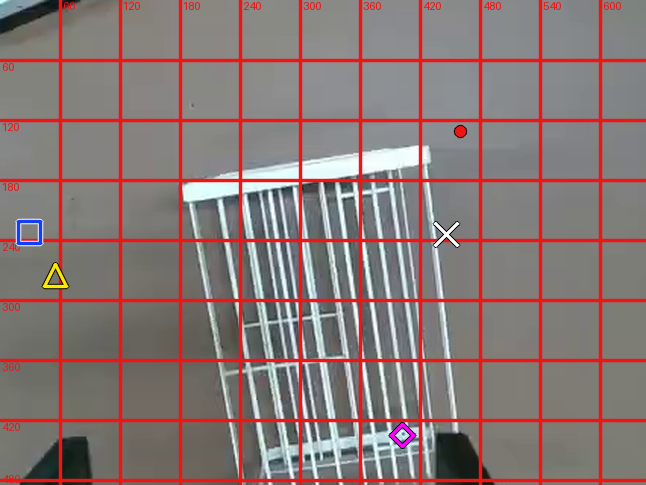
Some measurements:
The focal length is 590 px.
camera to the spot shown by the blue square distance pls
Roughly 588 millimetres from the viewpoint.
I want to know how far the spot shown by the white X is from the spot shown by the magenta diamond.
About 219 millimetres apart.
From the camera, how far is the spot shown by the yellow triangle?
The depth is 595 millimetres.
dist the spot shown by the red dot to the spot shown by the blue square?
Just about 447 millimetres.
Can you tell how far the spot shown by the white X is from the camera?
600 millimetres, roughly.
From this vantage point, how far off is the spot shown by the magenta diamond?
Looks like 628 millimetres.
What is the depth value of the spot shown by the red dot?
The camera is 585 millimetres from the spot shown by the red dot.
